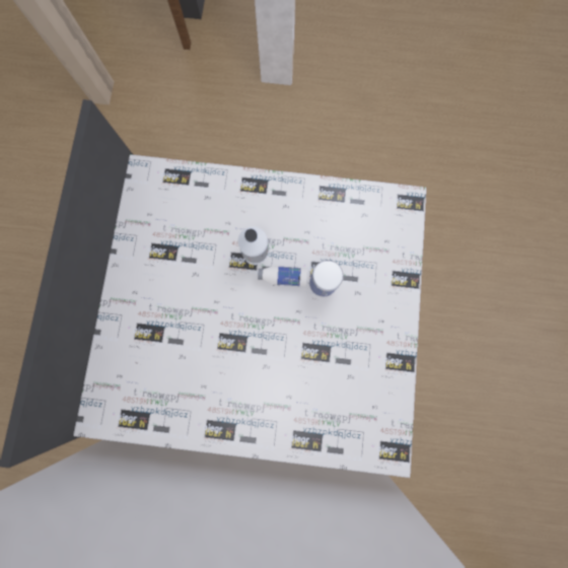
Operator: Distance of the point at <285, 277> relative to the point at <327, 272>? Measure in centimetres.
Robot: 11.6cm.
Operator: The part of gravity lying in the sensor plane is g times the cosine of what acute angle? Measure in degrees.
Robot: 80°.
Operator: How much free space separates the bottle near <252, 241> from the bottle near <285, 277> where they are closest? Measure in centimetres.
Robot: 1.6cm.
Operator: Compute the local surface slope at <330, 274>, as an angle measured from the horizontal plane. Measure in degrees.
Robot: 0°.
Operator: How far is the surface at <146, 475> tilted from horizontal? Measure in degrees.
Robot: 90°.
